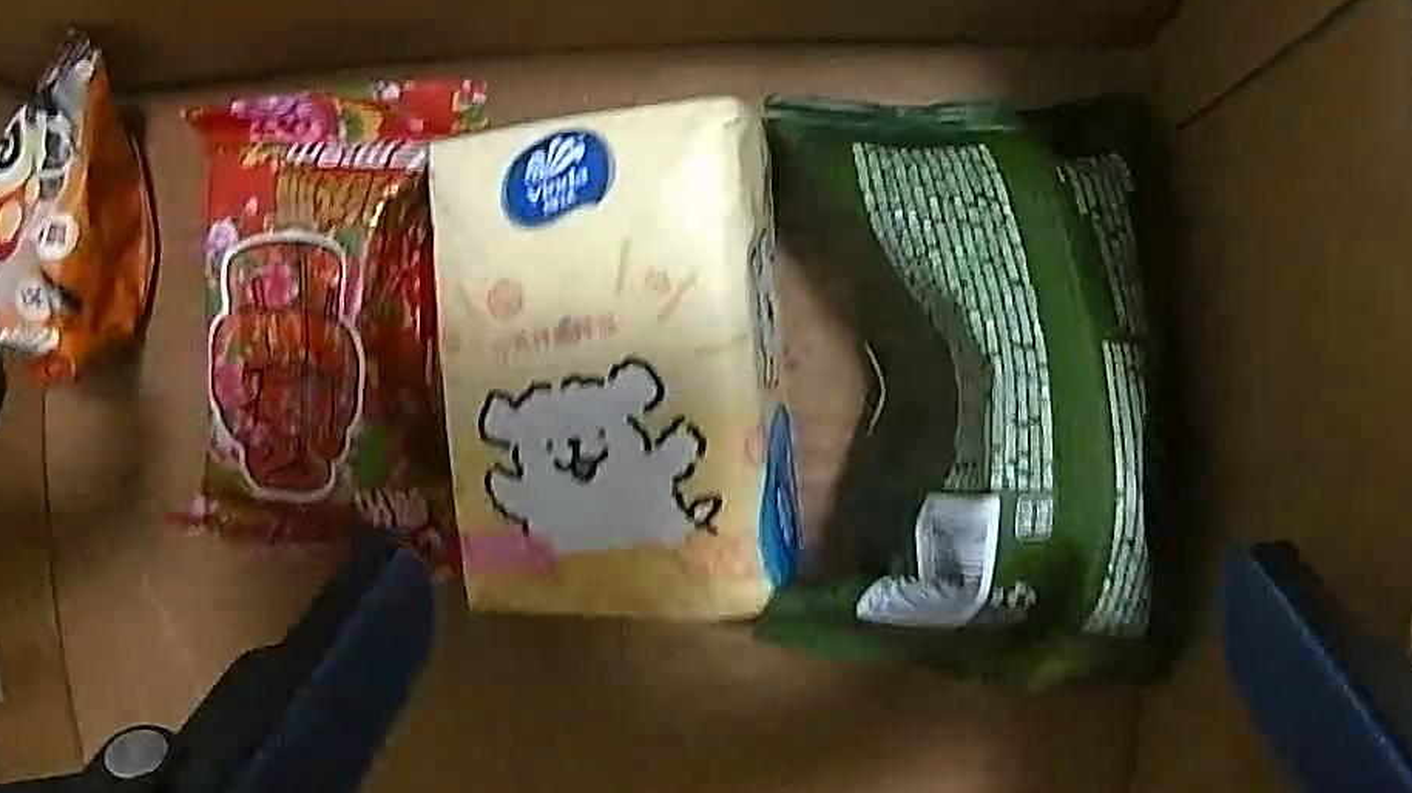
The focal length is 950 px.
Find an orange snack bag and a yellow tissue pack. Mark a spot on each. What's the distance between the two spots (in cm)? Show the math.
Orange snack bag: pixel (57, 218), depth: about 16.6 cm
Yellow tissue pack: pixel (597, 357), depth: about 15.1 cm
Gap across the image: about 14.3 cm
Depth gap = 16.6 - 15.1 = 1.5 cm
Distance = sqrt(gap across the image^2 + depth gap^2) = sqrt(14.3^2 + 1.5^2) = 14.4 cm
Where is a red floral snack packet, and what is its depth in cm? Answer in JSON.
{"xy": [304, 310], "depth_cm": 17.1}
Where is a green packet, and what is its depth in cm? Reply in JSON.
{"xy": [985, 388], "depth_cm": 14.4}
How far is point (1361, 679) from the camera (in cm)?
7.4
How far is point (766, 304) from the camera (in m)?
0.164
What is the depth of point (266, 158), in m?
0.176
